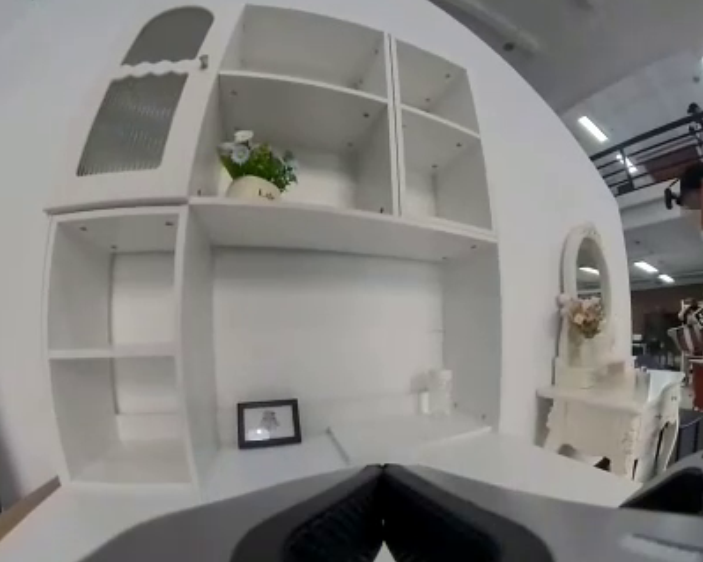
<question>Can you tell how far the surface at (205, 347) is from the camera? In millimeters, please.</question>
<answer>544</answer>
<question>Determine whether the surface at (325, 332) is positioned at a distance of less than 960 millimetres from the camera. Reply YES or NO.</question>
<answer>YES</answer>
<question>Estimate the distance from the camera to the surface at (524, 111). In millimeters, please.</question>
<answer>1244</answer>
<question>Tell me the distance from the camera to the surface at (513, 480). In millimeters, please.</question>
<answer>329</answer>
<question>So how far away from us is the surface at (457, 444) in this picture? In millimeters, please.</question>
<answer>503</answer>
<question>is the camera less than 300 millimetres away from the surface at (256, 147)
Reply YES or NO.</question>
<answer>NO</answer>
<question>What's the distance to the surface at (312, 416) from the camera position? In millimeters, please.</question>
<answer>652</answer>
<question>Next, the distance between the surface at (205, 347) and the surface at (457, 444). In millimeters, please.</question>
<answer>616</answer>
